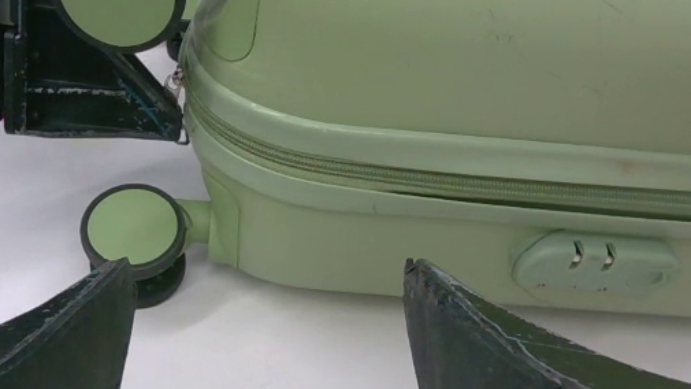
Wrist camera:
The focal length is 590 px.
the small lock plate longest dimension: 7.8 centimetres
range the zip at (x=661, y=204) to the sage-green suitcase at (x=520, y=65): 10.4 centimetres
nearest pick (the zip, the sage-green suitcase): the sage-green suitcase
